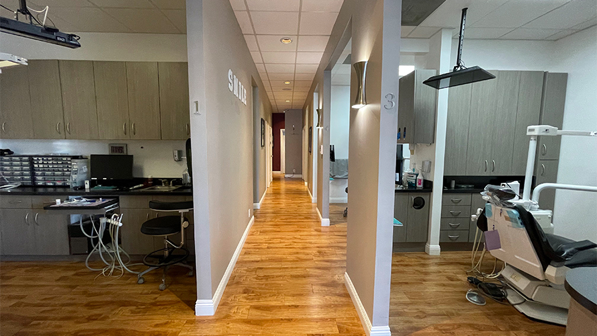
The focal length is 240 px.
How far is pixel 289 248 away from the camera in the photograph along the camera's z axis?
337 cm

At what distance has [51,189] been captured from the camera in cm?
304

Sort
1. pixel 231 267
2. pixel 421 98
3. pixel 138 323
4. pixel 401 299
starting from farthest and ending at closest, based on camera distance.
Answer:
pixel 421 98, pixel 231 267, pixel 401 299, pixel 138 323

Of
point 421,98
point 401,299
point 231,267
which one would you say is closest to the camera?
point 401,299

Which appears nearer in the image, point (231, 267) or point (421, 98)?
point (231, 267)

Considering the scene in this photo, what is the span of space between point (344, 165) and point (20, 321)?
5.39m

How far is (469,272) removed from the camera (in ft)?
9.07

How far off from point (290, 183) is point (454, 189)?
5.99 metres

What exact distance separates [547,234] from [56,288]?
4.78m

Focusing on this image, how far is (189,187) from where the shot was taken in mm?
3232

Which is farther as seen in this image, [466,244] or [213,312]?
[466,244]

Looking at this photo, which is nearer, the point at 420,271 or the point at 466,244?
the point at 420,271

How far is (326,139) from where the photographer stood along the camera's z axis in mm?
4215

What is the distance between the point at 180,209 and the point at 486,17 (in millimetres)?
3948

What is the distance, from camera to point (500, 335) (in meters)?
1.85

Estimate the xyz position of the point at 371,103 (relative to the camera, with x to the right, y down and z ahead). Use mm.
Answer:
(535, -473, 1801)

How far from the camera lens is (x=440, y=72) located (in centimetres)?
309

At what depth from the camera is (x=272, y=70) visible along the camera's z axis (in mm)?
4887

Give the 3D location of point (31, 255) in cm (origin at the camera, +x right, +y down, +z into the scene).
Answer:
(-323, 106, 295)

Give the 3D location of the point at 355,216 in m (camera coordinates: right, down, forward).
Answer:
(0.52, 0.44, 2.24)

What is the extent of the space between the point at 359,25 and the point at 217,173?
1770 millimetres

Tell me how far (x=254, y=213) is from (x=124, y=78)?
3.15 meters

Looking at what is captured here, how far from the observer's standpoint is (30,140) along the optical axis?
332cm
